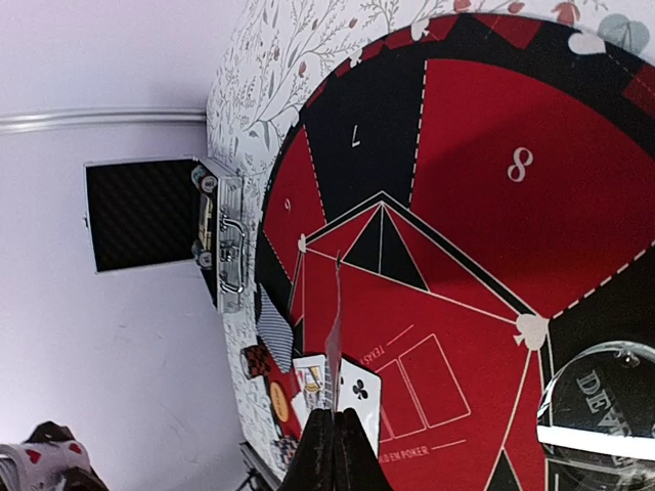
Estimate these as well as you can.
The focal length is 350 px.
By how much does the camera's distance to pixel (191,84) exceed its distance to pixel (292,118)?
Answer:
30.8 cm.
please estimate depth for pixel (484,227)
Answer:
13.6 cm.
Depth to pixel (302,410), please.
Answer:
31.2 cm.
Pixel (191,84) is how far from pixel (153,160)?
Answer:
18.2 cm.
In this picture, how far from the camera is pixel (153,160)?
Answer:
55.3 cm.
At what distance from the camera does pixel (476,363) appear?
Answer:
14.2 cm.
